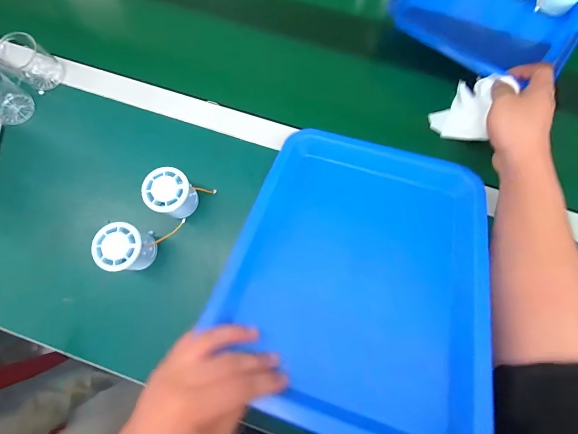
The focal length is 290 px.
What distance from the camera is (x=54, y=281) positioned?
1.339ft

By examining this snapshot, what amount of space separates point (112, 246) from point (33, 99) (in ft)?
1.017

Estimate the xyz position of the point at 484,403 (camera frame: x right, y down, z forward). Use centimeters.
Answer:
(16.4, 15.7, 24.6)

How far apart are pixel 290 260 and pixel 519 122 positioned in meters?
0.309

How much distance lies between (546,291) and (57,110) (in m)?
0.688

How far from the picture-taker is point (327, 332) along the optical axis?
37.1 centimetres

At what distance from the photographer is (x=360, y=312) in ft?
1.256

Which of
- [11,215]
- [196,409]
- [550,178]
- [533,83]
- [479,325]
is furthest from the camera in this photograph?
[11,215]

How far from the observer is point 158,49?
664 millimetres

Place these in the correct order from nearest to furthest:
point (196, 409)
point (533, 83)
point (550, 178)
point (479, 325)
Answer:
point (196, 409), point (479, 325), point (550, 178), point (533, 83)

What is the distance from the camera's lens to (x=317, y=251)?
394mm

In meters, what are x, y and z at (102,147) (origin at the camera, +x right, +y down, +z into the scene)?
(-0.292, -0.109, 0.458)

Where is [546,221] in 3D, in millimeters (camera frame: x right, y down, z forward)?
(272, 5, 309)

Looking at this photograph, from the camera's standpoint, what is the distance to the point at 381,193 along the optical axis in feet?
1.309

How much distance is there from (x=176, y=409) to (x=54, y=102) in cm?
49.6

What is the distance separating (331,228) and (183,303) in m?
0.250

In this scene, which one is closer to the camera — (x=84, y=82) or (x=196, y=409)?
(x=196, y=409)

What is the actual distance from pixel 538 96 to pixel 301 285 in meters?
0.353

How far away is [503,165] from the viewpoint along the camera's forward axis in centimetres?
35.0

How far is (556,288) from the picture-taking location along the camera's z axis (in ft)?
0.949

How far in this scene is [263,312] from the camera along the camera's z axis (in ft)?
1.125

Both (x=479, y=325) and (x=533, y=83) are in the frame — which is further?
(x=533, y=83)
